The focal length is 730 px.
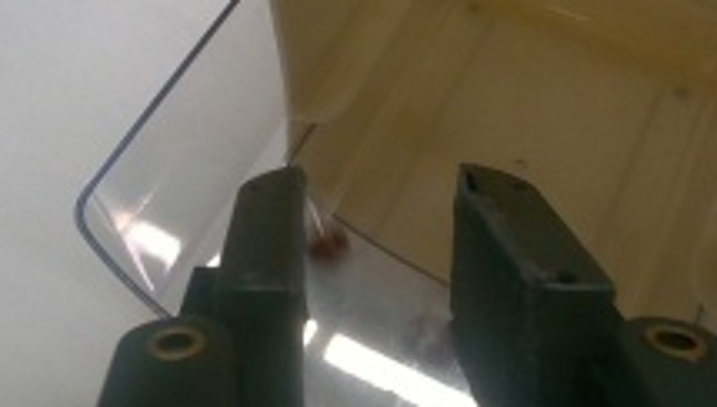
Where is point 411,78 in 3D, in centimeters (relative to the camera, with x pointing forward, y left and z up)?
(30.8, -2.2, 5.3)

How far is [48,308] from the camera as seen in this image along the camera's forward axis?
0.28 meters

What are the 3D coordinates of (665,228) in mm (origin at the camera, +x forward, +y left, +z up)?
(282, -116, -9)

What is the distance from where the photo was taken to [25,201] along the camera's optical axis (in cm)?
29.6

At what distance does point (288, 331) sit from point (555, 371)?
2.8cm

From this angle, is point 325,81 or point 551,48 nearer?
point 325,81

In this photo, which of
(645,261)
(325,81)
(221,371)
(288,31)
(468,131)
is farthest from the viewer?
(468,131)

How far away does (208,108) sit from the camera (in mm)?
319

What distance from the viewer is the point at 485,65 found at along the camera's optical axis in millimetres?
312

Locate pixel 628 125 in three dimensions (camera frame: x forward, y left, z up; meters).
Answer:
(0.301, -0.110, 0.032)

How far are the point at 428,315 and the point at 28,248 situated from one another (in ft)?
0.53

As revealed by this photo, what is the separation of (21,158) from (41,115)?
23mm

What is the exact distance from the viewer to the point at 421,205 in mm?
284

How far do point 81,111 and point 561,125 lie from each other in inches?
8.17

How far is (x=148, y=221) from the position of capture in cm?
29.4

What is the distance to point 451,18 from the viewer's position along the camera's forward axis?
0.32m

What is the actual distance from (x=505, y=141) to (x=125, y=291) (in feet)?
0.54

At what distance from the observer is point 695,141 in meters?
0.30

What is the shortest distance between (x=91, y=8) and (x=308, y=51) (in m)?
0.20

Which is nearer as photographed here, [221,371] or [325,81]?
[221,371]

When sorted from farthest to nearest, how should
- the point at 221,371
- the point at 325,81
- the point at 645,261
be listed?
the point at 645,261 > the point at 325,81 > the point at 221,371

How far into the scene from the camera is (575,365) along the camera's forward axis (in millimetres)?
76
